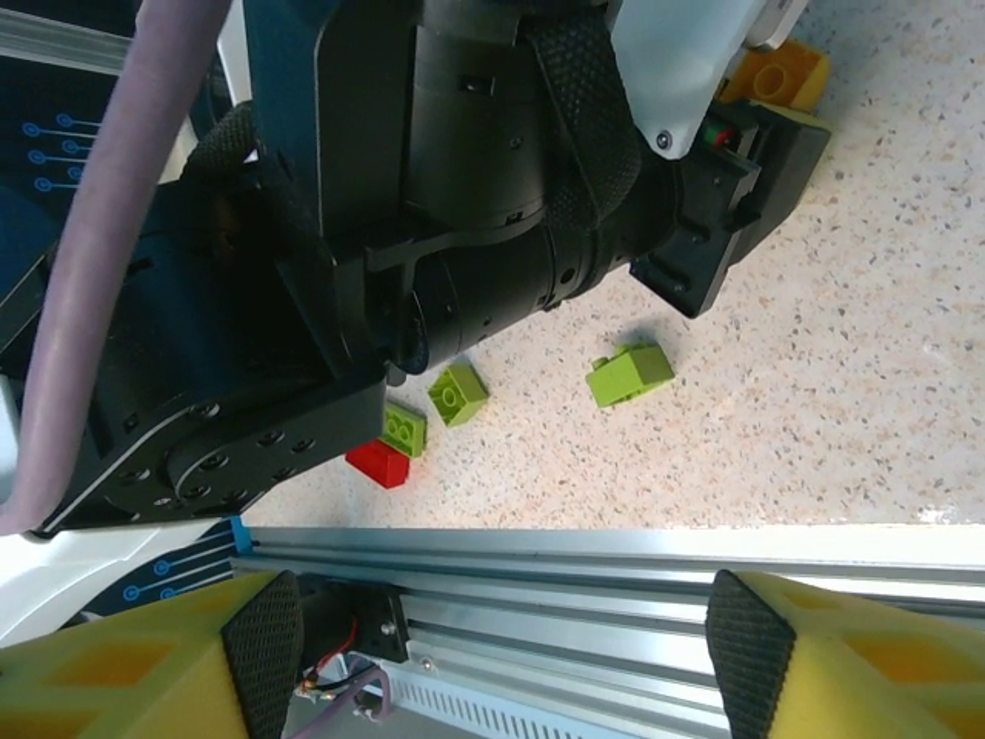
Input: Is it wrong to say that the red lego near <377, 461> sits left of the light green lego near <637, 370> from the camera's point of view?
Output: no
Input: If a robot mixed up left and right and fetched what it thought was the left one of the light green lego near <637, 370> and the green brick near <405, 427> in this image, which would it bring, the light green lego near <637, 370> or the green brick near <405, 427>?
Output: the light green lego
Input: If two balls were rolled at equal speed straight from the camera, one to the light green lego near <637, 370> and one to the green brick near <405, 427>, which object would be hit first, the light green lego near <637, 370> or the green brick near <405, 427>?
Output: the light green lego
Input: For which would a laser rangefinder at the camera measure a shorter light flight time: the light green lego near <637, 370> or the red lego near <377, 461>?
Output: the light green lego
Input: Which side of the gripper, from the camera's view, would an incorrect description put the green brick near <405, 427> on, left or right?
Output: right
